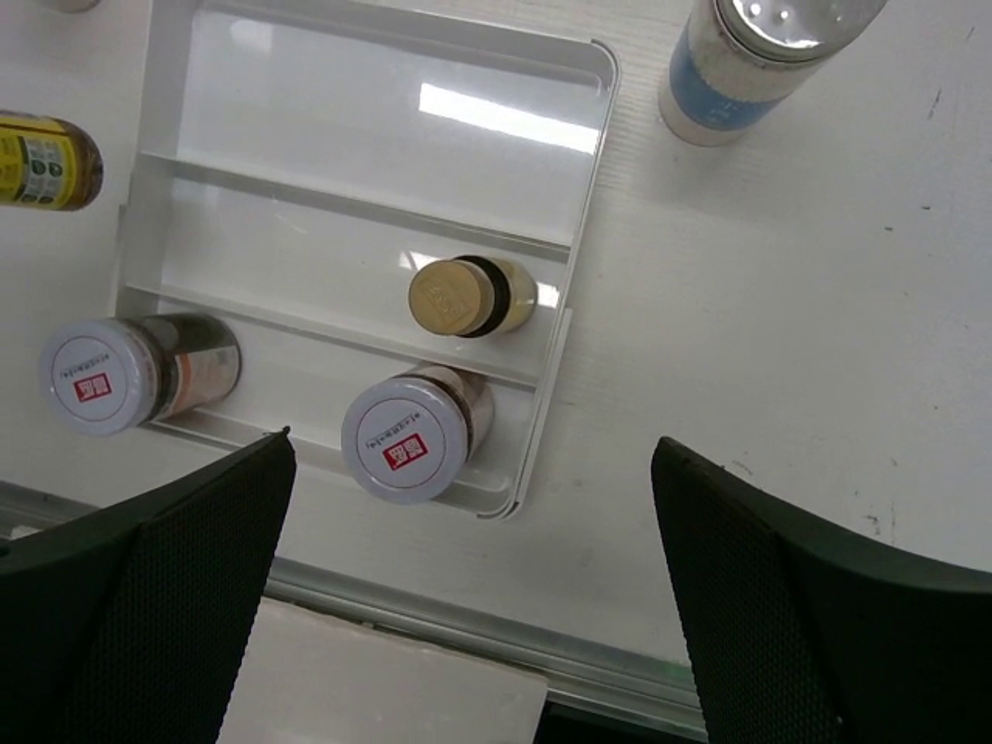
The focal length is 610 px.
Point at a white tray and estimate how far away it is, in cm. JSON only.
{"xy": [332, 146], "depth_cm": 37.1}
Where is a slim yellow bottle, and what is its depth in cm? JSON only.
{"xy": [50, 158], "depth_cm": 24.9}
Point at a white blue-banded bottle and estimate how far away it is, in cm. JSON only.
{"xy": [746, 53], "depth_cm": 21.8}
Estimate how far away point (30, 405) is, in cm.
43.3
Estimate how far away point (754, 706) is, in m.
0.090
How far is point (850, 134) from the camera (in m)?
0.338
